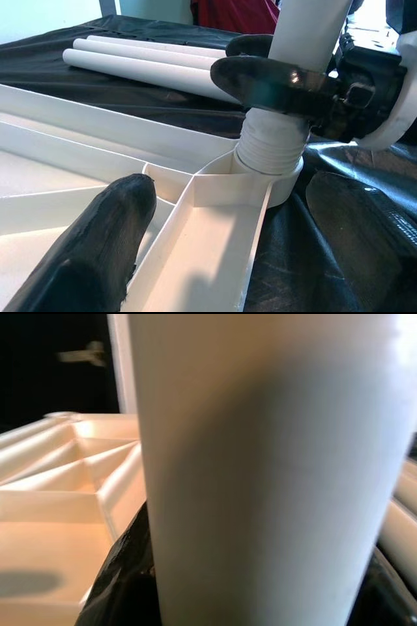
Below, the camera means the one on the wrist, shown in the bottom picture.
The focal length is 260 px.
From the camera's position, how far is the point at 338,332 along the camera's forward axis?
0.129 ft

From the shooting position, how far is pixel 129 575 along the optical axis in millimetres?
58

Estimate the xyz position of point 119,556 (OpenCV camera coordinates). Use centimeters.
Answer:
(-2.1, 2.1, 6.1)

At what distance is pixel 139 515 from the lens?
7.1 centimetres

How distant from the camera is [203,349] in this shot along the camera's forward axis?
4.2cm

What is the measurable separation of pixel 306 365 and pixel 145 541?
51mm

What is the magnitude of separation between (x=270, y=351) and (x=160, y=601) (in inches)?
2.26

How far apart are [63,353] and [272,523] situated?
35.14 inches

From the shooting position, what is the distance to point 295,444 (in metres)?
0.04

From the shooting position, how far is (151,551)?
0.06 metres

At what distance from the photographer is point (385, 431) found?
47 millimetres

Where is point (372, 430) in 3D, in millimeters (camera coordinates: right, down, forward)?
(29, -6, 46)

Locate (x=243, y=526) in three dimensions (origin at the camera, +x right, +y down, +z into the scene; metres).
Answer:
(0.007, 0.012, 0.052)

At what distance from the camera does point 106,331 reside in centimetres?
67.4

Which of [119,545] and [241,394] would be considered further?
[119,545]

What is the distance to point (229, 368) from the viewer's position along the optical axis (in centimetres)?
4.2

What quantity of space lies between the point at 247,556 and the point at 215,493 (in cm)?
1.6

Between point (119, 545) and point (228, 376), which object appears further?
point (119, 545)

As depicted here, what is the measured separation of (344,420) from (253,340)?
0.02m

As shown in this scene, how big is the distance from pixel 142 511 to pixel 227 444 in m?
0.04

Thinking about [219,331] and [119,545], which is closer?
[219,331]
